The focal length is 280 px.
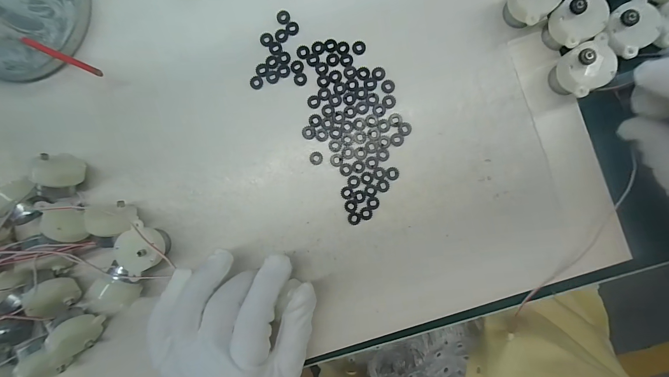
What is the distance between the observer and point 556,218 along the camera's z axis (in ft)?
0.723

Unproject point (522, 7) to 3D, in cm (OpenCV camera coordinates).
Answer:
(13.2, -12.7, 19.8)

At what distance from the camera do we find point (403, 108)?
0.225 m

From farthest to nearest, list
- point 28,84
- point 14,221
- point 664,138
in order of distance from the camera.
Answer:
point 28,84 → point 14,221 → point 664,138

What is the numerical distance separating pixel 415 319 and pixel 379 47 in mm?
219

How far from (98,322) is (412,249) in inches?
10.26

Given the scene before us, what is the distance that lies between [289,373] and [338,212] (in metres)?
0.119

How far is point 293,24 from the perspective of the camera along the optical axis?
0.229 metres

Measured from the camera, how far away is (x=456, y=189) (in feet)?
0.736

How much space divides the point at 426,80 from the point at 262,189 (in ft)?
0.525

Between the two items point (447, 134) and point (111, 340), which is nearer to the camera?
point (447, 134)

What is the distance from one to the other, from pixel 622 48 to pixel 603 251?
147 mm

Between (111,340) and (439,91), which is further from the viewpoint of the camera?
(111,340)

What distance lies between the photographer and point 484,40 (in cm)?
22.2

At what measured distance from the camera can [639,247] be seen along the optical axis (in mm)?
216

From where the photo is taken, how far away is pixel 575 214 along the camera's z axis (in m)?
0.219

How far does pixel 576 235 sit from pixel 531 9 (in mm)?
171

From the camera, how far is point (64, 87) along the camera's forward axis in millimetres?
236

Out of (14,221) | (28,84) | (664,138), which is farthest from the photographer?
(28,84)

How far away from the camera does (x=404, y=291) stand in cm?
22.5

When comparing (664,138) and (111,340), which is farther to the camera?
(111,340)

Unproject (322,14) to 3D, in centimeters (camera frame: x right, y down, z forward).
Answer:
(-1.0, -14.0, 22.8)

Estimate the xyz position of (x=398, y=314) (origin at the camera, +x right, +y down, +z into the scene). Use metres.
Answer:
(0.051, 0.100, 0.225)
